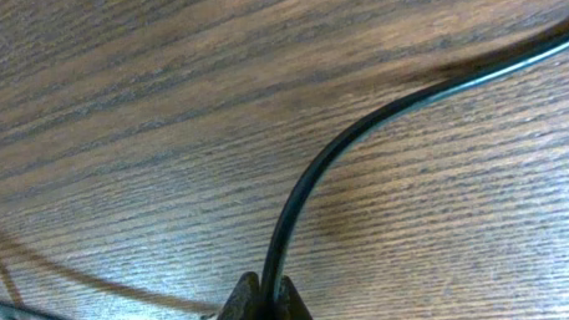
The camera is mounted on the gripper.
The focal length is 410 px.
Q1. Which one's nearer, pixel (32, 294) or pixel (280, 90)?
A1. pixel (280, 90)

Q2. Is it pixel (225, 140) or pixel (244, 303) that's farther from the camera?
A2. pixel (225, 140)

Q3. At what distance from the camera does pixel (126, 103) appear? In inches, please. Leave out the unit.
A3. 4.6

